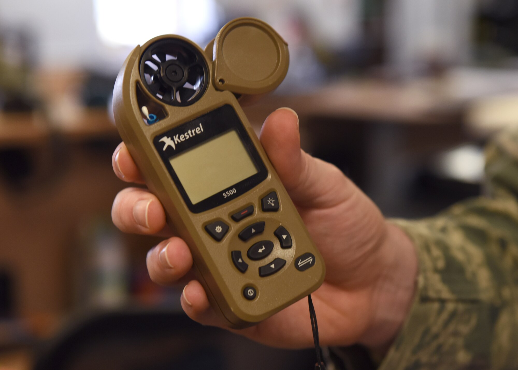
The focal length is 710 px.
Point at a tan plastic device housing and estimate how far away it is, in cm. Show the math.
Position in the image: (194, 223)
Endpoints: (186, 39), (260, 320)
Size in pixels = sqrt((260 - 186)**2 + (320 - 39)**2) = 291 px
Actual size ~ 12.0 cm
Depth = focal length * actual size / size in pixels = 710 * 12.0 / 291 = 29.3 cm
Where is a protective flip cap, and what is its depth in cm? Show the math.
Position in the image: (249, 57)
Endpoints: (205, 50), (288, 61)
Size in pixels = sqrt((288 - 205)**2 + (61 - 50)**2) = 84 px
Actual size ~ 3.5 cm
Depth = focal length * actual size / size in pixels = 710 * 3.5 / 84 = 29.6 cm
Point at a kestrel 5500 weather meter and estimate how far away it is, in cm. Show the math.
Position in the image: (219, 165)
Endpoints: (175, 36), (268, 316)
Size in pixels = sqrt((268 - 175)**2 + (316 - 36)**2) = 295 px
Actual size ~ 12.4 cm
Depth = focal length * actual size / size in pixels = 710 * 12.4 / 295 = 29.8 cm
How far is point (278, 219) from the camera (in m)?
0.30
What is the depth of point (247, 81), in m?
0.30
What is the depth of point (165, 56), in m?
0.30
